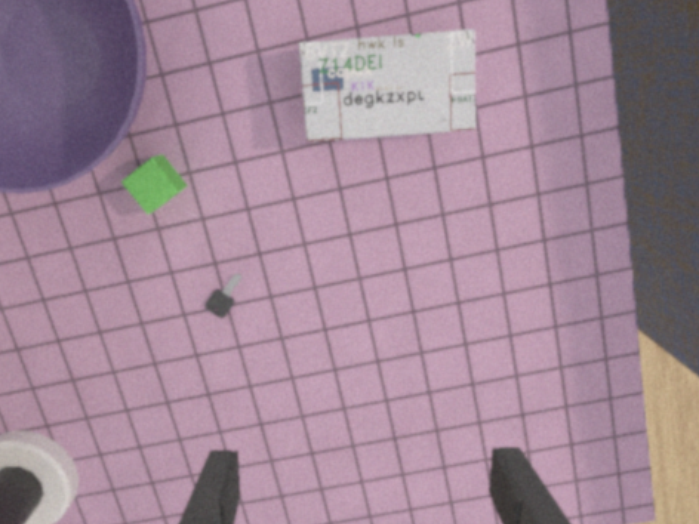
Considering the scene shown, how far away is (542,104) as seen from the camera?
1.498 ft

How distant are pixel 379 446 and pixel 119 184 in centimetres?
30.4

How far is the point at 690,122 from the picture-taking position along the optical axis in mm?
682

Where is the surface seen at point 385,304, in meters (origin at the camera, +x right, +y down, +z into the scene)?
(0.029, 0.034, 0.494)

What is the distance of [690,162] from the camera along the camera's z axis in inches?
27.46

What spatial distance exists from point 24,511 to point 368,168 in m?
0.388

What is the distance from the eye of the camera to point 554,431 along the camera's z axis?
1.717 ft

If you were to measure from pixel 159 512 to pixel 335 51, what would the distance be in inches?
16.61

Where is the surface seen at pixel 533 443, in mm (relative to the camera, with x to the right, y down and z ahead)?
(157, 155, 526)

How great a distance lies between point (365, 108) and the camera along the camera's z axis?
1.363 feet

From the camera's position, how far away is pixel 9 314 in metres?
0.495

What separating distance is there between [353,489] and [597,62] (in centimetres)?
39.4

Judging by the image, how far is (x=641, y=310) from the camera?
910mm

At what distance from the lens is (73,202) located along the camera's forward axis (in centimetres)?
47.2
